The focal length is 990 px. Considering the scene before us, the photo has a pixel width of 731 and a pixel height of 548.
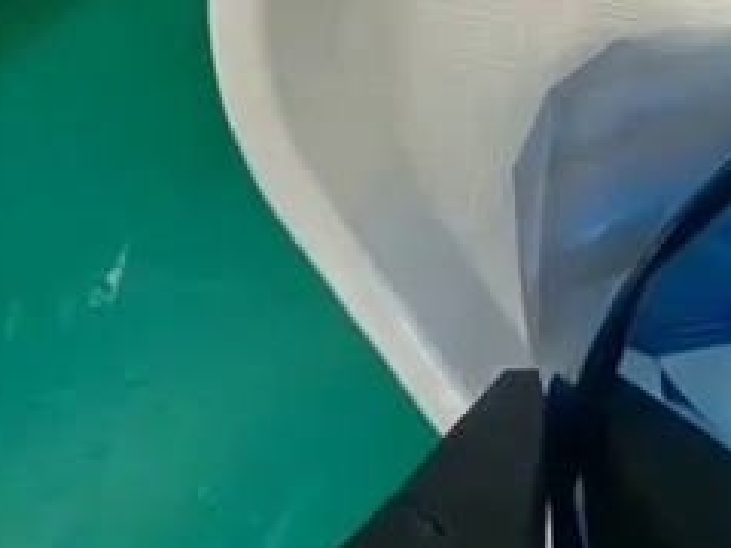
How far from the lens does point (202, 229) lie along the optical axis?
212 mm

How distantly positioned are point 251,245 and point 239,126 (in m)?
0.036

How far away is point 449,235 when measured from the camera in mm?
207

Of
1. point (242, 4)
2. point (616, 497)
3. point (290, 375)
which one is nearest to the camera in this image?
point (616, 497)

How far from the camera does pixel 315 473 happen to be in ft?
0.753

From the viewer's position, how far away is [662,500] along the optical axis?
0.073 m

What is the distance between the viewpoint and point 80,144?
20.8 centimetres

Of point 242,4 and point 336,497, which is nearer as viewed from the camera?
point 242,4

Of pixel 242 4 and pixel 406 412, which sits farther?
pixel 406 412

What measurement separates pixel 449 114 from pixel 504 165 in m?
0.016

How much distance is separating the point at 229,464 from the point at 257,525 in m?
0.017

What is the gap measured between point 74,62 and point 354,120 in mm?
57

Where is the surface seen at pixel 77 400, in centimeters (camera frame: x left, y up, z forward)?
(6.3, -2.8, 22.8)

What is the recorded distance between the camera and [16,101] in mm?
206

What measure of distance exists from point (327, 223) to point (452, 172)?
0.106 feet

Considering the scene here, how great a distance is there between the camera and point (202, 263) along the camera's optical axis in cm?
21.5

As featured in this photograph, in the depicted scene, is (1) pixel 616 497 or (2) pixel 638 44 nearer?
(1) pixel 616 497

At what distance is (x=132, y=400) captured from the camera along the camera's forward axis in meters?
0.227

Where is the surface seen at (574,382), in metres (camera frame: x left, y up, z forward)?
(-0.021, -0.011, 0.100)

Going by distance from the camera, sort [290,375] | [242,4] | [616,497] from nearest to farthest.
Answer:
[616,497]
[242,4]
[290,375]

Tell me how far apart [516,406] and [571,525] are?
14 mm

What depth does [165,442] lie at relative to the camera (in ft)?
0.754

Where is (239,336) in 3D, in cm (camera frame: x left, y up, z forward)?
(2.7, -1.3, 22.0)
